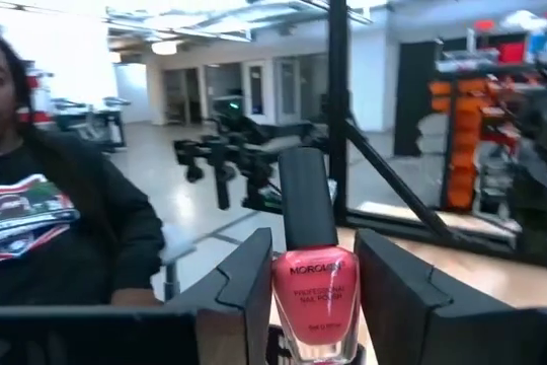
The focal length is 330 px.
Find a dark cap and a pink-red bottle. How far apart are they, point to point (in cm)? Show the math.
Dark cap: at (308, 212), depth ≈ 9.9 cm
Pink-red bottle: at (316, 268), depth ≈ 9.1 cm
Gap in the image plane ≈ 1.5 cm
Depth gap = 9.9 - 9.1 = 0.8 cm
Total distance = sqrt(gap in the image plane^2 + depth gap^2) = sqrt(1.5^2 + 0.8^2) = 1.7 cm
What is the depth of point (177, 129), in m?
5.389
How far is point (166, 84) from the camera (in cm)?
523.6
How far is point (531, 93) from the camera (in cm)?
45.0
